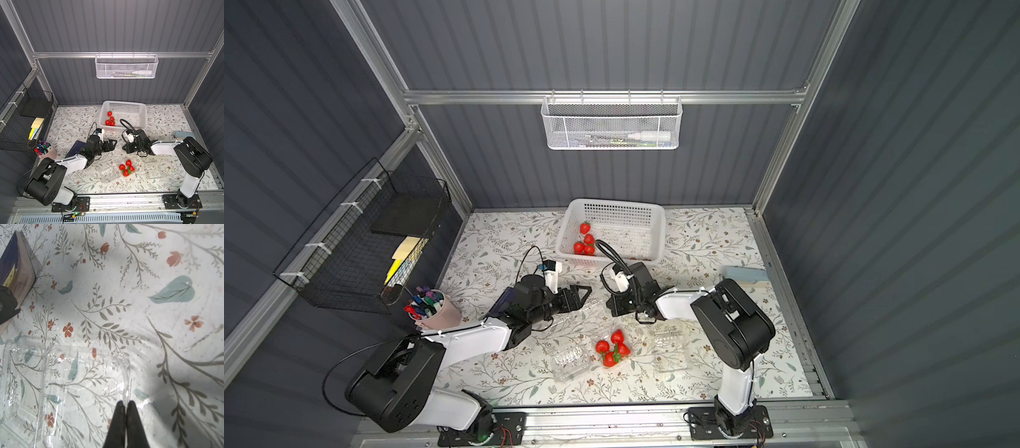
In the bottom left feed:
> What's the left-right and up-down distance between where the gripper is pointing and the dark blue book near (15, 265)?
170 mm left / 66 mm up
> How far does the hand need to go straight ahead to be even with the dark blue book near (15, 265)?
~170 mm
